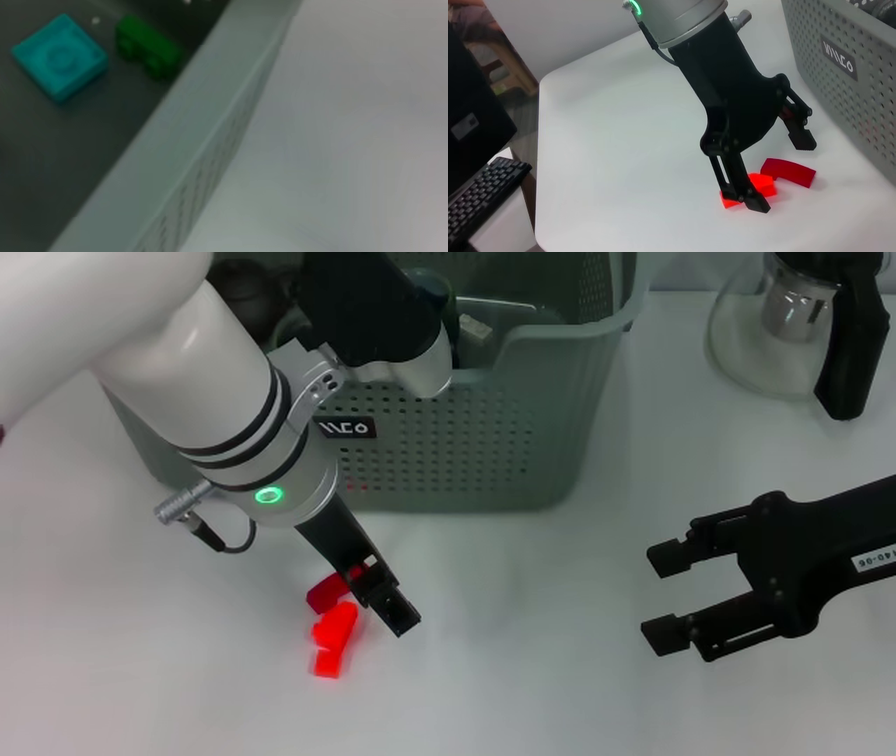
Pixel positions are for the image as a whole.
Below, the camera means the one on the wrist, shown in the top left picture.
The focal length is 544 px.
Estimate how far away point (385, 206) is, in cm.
24.5
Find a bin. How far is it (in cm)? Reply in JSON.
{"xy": [173, 140], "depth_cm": 8.5}
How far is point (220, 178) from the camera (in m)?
0.24
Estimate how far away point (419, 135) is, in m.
0.26
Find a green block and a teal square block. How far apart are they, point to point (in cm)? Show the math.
Green block: pixel (147, 46), depth: about 25.3 cm
Teal square block: pixel (61, 55), depth: about 25.7 cm
Gap in the image plane: about 4.1 cm
Depth gap = 25.7 - 25.3 = 0.4 cm
Straight-line distance = sqrt(gap in the image plane^2 + depth gap^2) = sqrt(4.1^2 + 0.4^2) = 4.1 cm
